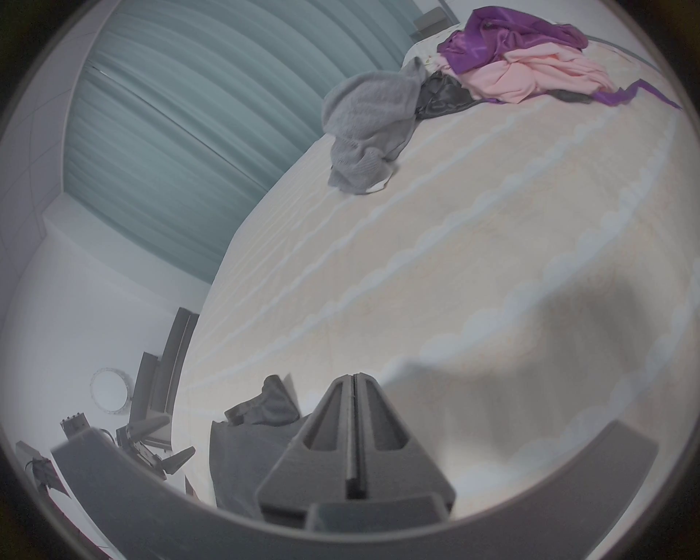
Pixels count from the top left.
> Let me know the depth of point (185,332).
I'd say 171.9 centimetres.
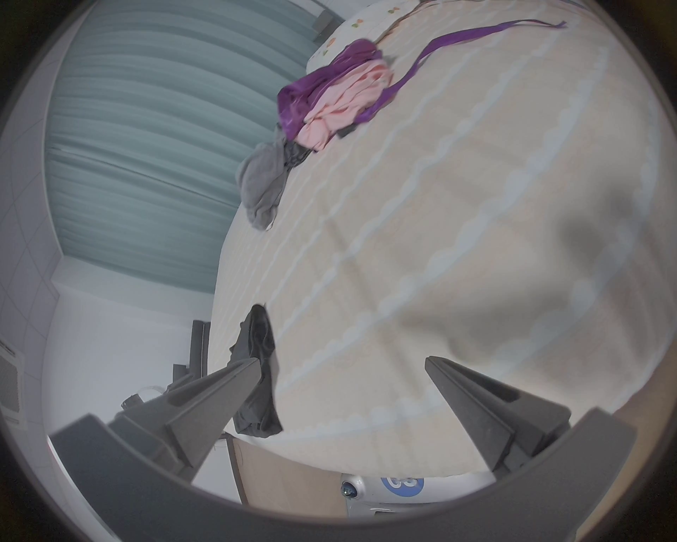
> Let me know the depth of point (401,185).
I'd say 16.3 centimetres.
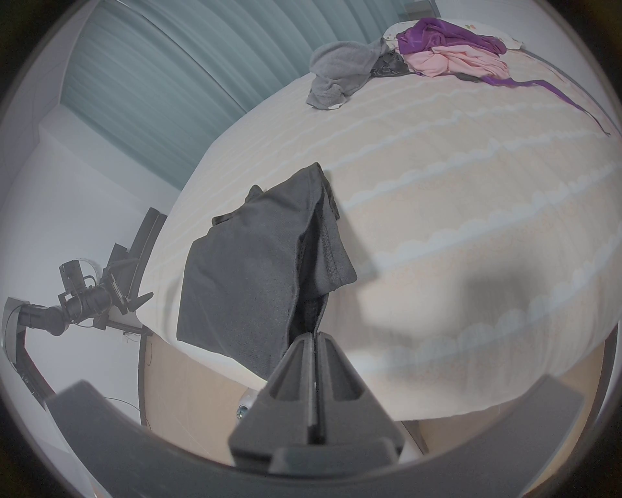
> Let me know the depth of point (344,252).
I'd say 13.6 centimetres.
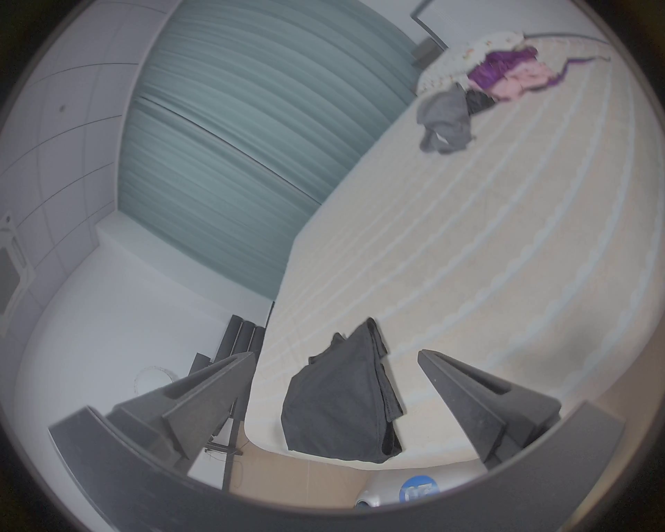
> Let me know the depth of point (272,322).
I'd say 89.3 centimetres.
